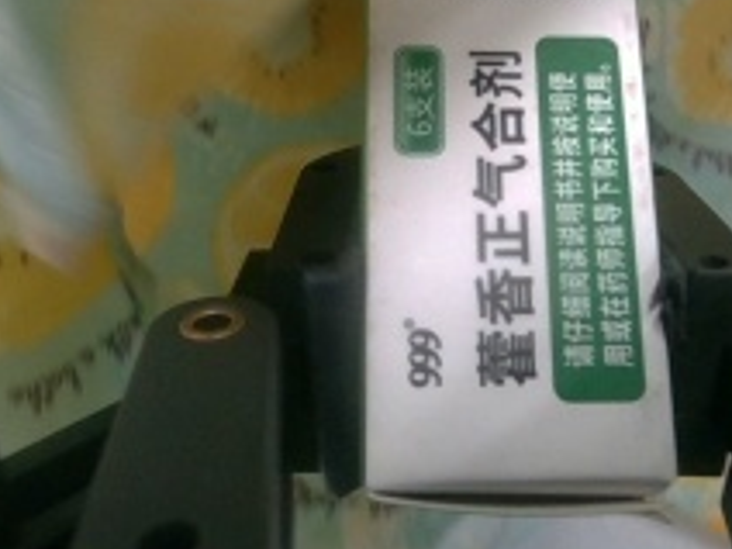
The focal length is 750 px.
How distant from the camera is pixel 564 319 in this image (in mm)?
62

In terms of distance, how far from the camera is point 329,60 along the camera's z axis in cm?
18.0

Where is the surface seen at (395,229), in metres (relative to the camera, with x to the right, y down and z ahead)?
(0.003, -0.004, 0.064)

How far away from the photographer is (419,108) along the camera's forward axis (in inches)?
2.64

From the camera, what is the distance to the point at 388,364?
61mm

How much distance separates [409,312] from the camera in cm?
6.2

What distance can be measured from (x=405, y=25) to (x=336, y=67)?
114mm

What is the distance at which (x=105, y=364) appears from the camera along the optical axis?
13.2 cm

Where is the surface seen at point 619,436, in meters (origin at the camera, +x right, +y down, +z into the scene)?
(0.021, 0.013, 0.059)

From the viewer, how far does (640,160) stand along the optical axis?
0.06m

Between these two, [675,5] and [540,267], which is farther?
[675,5]

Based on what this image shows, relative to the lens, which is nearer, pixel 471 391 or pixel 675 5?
pixel 471 391

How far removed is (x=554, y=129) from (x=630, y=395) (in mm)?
24

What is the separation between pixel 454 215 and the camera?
0.06 metres

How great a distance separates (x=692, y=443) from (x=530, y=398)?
3.1 cm

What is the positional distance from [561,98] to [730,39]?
142mm

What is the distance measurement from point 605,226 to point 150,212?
0.13 meters

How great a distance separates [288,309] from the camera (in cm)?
7.9

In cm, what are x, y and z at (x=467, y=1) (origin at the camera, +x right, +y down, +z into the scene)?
(1.0, -2.5, 6.9)
